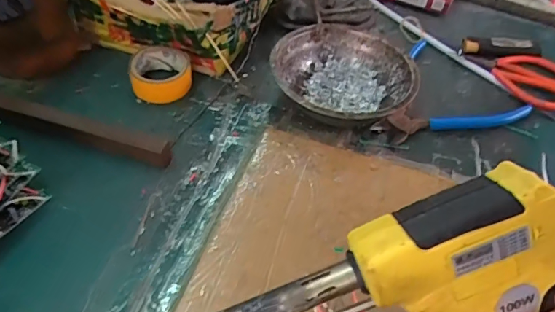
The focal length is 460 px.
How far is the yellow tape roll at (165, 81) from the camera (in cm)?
42.4
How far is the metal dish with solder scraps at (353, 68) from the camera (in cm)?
41.6
